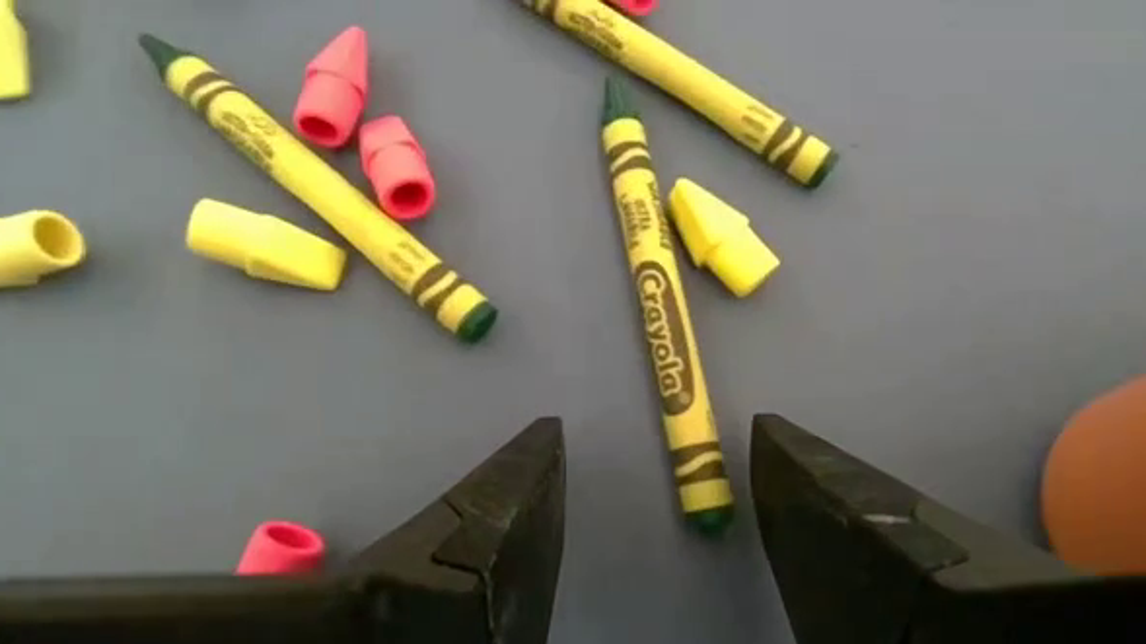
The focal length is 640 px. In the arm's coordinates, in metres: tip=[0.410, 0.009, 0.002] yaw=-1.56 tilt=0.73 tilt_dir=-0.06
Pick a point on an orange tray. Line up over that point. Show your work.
Orange tray: at (1143, 467)
Spot straight below the gripper: (655, 464)
Error right in the image ≈ 0.067 m
Error up in the image ≈ -0.005 m
Image right, in the arm's axes = (cos(yaw), sin(yaw)) = (cos(-1.56), sin(-1.56)) = (0.011, -1.000)
Image up, in the arm's axes = (-sin(yaw), cos(yaw)) = (1.000, 0.011)
Move = error right × image right + error up × image up = 0.067 × (0.011, -1.000) + (-0.005) × (1.000, 0.011) = (-0.004, -0.067) m
New position = tip + move = (0.410, 0.009) + (-0.004, -0.067) = (0.406, -0.058) m
Length of the move = √((-0.004)² + (-0.067)²) = 0.067 m
Lined up before moving (within 0.02 m)? 0.067 ≥ 0.02, so no
